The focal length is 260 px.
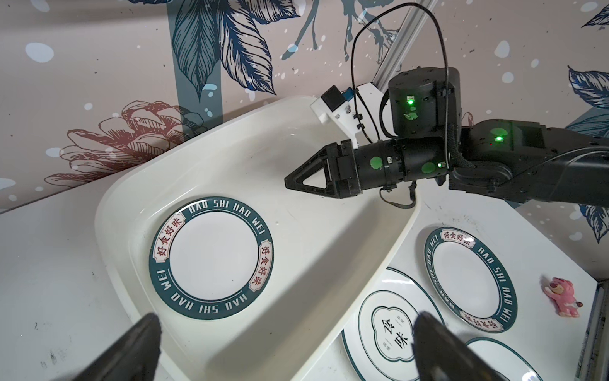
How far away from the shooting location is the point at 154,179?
0.373m

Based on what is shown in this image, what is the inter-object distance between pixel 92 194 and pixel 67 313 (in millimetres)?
168

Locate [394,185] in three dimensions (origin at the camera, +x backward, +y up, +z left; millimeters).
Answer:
(-351, 7, -117)

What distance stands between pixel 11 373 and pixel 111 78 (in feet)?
1.137

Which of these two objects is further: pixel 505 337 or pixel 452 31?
pixel 452 31

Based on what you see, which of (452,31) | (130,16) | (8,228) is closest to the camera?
(130,16)

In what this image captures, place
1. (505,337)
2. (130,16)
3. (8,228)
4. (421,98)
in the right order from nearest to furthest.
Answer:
(421,98), (130,16), (8,228), (505,337)

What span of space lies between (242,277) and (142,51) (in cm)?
33.9

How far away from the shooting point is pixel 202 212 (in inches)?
16.73

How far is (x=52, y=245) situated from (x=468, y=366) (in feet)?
1.590

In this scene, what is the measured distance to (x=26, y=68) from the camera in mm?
272

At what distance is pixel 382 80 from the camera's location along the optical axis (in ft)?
2.806

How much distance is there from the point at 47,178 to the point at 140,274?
0.688 feet

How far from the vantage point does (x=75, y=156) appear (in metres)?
0.379

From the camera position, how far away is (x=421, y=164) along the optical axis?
1.070ft

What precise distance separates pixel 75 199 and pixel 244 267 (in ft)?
0.933

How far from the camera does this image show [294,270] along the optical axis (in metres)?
0.432

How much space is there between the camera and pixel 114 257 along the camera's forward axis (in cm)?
29.4

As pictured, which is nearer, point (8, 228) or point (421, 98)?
point (421, 98)

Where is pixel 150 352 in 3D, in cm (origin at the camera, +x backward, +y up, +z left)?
(-8.7, -5.1, 5.2)

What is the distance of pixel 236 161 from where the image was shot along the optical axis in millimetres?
500

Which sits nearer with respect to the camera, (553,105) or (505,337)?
(505,337)

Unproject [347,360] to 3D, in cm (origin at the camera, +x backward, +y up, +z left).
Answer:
(-39.3, -22.6, -6.0)
